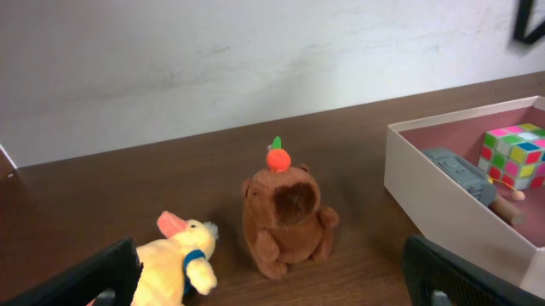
Q: Suppose two copies of the box at 453,219 slid sideways at the same speed in opposite directions. Which way, right or left, is the one that exits the photo first going?
A: Right
Q: If someone slid the multicoloured cube at 512,161 farther out on the gripper's same side, would it move right or left as seen by the camera?
A: Right
